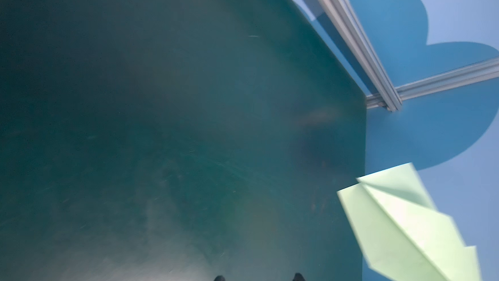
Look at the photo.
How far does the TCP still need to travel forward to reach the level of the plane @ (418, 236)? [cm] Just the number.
9.8
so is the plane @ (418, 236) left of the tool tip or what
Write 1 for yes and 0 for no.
0
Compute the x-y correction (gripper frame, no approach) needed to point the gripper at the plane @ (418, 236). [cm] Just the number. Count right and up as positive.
(18.4, -7.8)
